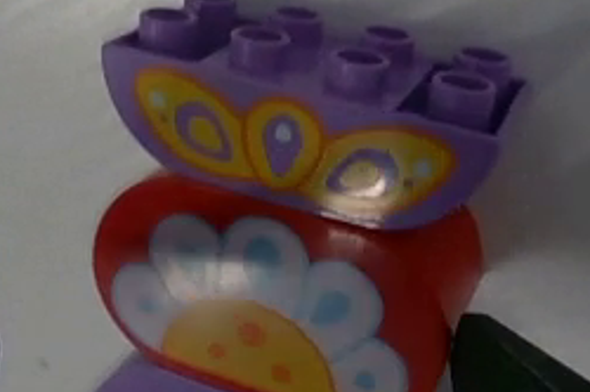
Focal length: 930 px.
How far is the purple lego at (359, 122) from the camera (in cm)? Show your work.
True span ≈ 6.2 cm
Opposite edges: (104, 65), (498, 153)
Apparent span = √((498 − 104)² + (153 − 65)²) = 404 px
Depth = focal length × true span ÷ apparent span = 930 × 6.2 ÷ 404 = 14.3 cm
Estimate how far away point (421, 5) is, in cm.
15.3
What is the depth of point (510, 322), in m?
0.170
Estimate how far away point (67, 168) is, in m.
0.195
